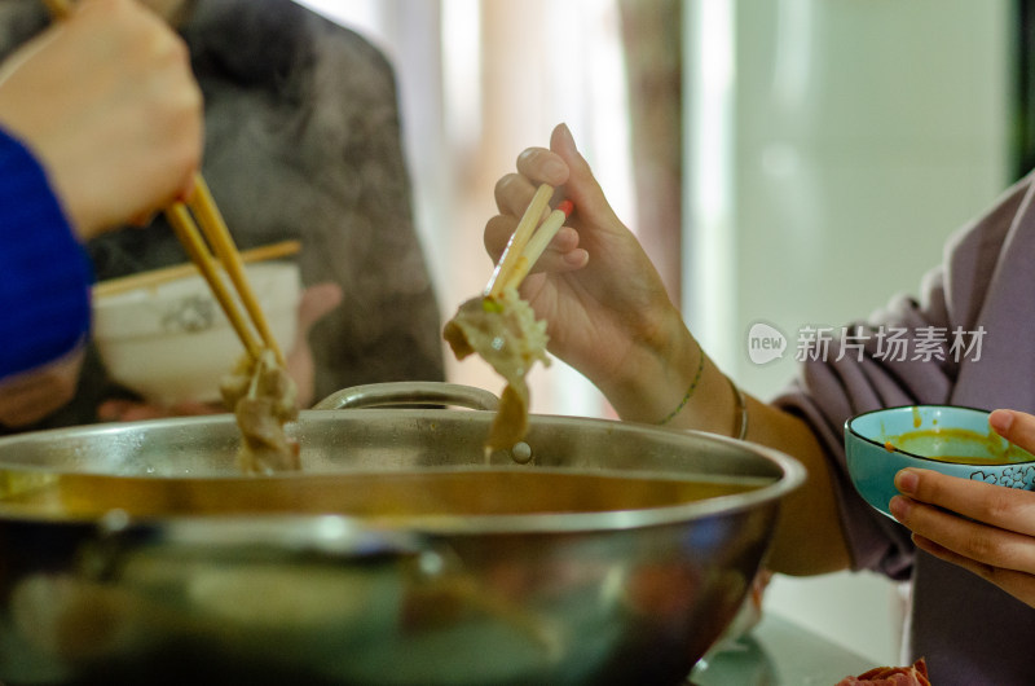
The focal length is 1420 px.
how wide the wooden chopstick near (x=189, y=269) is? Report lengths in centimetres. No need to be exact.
It measures about 1 cm.
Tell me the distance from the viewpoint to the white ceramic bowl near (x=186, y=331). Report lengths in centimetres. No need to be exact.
Close to 88 cm.
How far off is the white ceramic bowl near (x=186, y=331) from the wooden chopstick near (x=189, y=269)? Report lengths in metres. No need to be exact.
Roughly 0.08 m in a straight line.
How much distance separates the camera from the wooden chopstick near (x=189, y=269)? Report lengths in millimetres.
The depth is 949 mm.
